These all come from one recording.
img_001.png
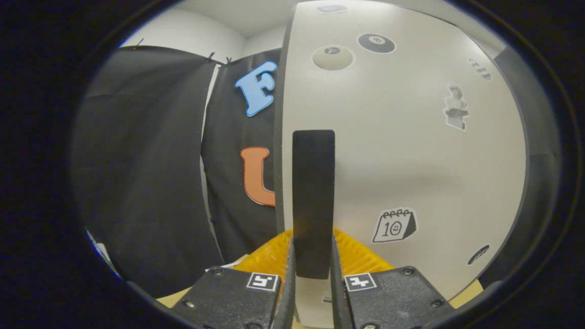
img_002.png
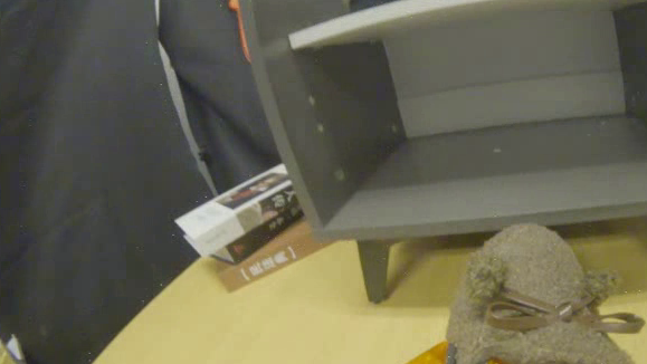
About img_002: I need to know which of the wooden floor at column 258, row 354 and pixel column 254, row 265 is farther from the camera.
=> Pixel column 254, row 265
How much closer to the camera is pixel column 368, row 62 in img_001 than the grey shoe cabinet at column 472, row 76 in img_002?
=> 351 mm
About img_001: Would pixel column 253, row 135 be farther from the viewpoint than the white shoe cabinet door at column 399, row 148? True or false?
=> True
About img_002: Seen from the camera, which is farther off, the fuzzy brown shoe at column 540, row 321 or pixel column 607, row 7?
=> Pixel column 607, row 7
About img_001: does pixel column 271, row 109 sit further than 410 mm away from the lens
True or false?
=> True
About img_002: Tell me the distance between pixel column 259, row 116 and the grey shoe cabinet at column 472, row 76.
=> ~596 mm
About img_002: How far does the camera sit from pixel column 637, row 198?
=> ~213 mm
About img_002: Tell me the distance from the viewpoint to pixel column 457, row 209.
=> ~320 mm
